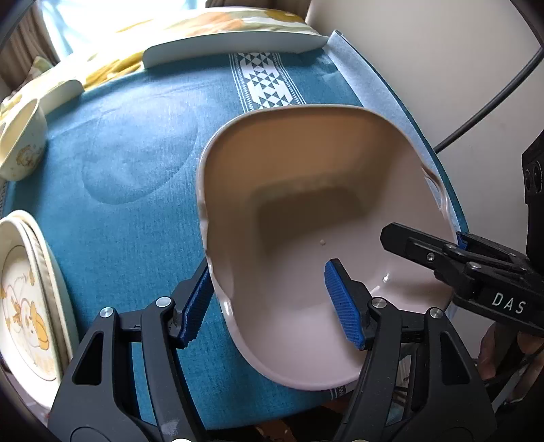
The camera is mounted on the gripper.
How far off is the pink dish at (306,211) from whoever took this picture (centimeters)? Roughly 15.3 centimeters.
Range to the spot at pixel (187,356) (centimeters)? Roughly 10.7 centimeters.
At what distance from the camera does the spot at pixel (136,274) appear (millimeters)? Roughly 122 millimeters.
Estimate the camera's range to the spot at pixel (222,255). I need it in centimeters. Roughly 9.2 centimeters.
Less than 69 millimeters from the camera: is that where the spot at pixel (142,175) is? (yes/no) No.
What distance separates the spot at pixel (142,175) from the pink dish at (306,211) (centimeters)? Roughly 13.6 centimeters.
